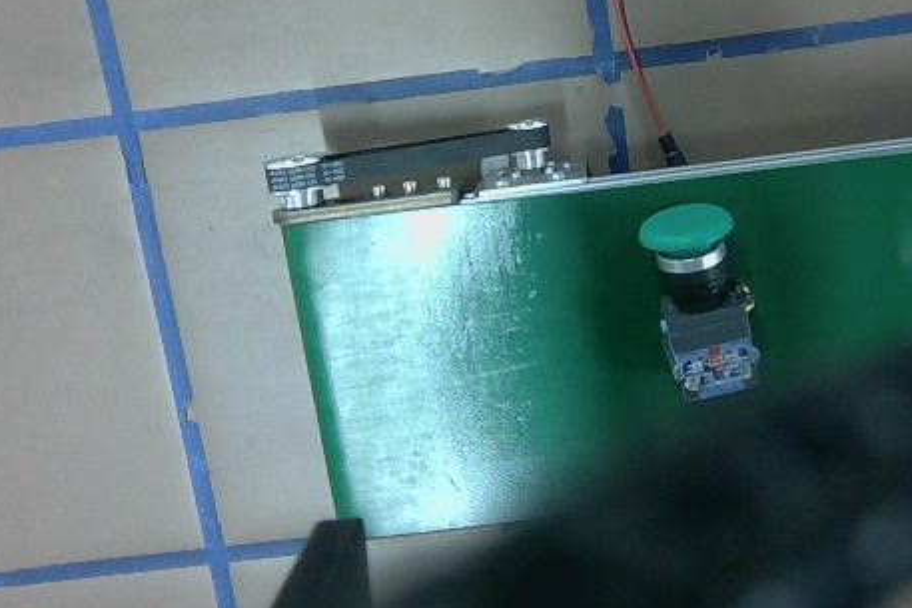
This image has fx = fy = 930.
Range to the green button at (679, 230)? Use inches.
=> 15.3in
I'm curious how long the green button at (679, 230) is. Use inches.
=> 1.5in
